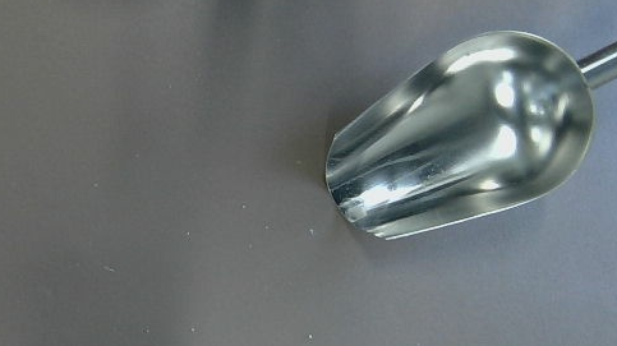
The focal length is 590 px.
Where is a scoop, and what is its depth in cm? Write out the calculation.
Pixel: (486, 129)
Edge pixels: (326, 177), (590, 89)
Apparent span = sqrt((590 - 326)^2 + (177 - 89)^2) = 278 px
True span: about 15.2 cm
Depth = focal length * true span / apparent span = 590 * 15.2 / 278 = 32.3 cm
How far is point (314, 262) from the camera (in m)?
0.358
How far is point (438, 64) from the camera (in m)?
0.336
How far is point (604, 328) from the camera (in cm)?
35.9
